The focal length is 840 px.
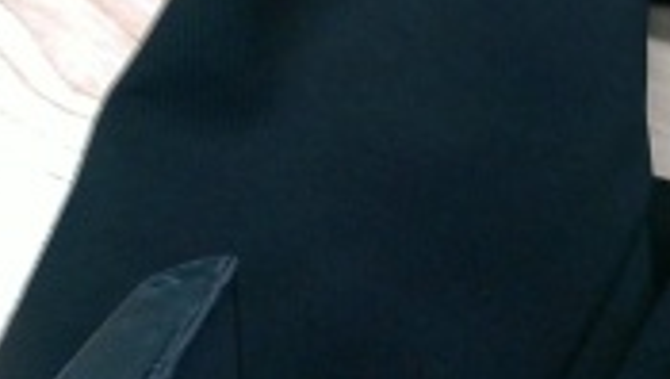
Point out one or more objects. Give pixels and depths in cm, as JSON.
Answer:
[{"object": "trouser leg", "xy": [407, 185], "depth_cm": 12.5}]

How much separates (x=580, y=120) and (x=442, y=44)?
0.028m

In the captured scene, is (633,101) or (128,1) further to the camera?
(128,1)

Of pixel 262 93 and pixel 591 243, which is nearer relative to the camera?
pixel 591 243

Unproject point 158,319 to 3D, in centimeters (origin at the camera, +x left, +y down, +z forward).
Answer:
(1.7, 1.3, 8.2)

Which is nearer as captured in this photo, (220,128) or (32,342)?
(32,342)

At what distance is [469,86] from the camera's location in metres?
0.137

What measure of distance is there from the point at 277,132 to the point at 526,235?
0.047m

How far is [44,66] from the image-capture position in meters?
0.163

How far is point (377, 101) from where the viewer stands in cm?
13.9

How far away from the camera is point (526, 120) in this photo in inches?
5.14

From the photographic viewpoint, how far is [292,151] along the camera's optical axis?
0.451 feet

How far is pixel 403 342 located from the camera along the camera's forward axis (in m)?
0.106

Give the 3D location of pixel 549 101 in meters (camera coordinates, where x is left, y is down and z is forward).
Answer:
(-0.035, -0.014, 0.133)

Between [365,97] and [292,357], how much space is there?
5.1cm

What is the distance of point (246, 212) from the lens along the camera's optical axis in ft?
0.425

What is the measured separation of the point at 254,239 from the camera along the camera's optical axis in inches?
4.91

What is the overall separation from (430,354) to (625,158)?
1.75 inches
